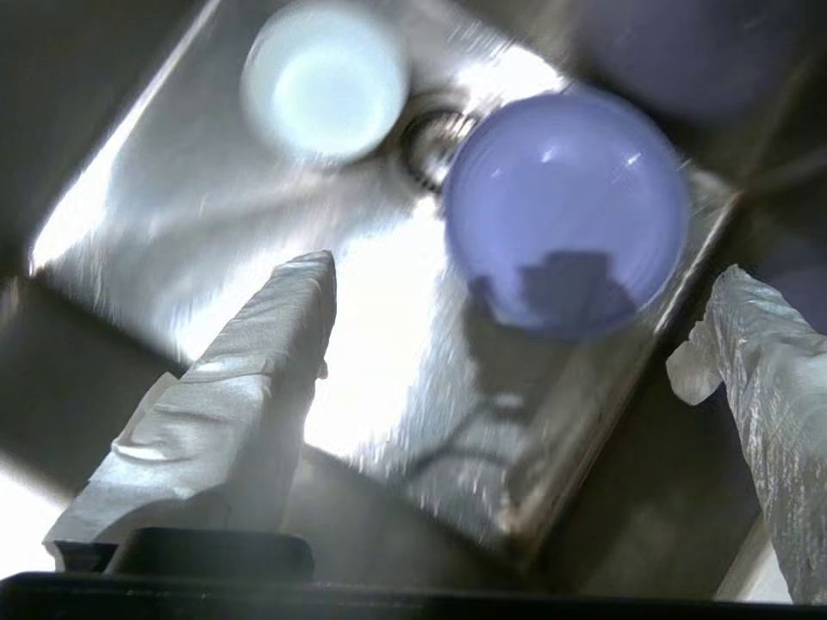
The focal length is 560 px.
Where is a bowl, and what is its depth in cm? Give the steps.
Pixel: (323, 81)
Endpoints: (250, 49), (403, 106)
Apparent span = √((403 - 250)² + (106 - 49)²) = 163 px
Physical span ≈ 12.0 cm
Distance from the camera = focal length · physical span / apparent span = 560 · 12.0 / 163 = 41.2 cm
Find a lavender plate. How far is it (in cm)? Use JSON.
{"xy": [563, 190], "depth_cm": 46.6}
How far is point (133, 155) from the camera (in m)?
0.448
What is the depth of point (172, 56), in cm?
45.2
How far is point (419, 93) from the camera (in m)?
0.464
